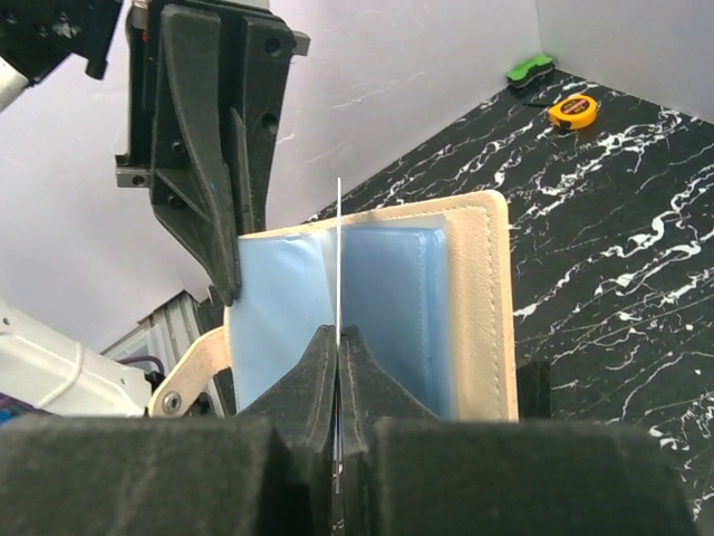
**Question:** Which has the larger distance to the camera, the surface at (280, 363) or the surface at (94, 309)?
**Answer:** The surface at (94, 309)

**Question:** From this vantage point, how far off is the surface at (297, 93) (centimetres)?
**Answer:** 70.4 cm

**Question:** How far away from the viewer does the surface at (624, 156) sit (centimetres)?
**Answer:** 65.3 cm

**Question:** Please report the distance between the lens and the surface at (375, 95). Answer in centimetres.
**Answer:** 76.3 cm

**Question:** Need depth of the surface at (694, 117) from the camera. Answer in centimetres.
**Answer:** 65.0 cm

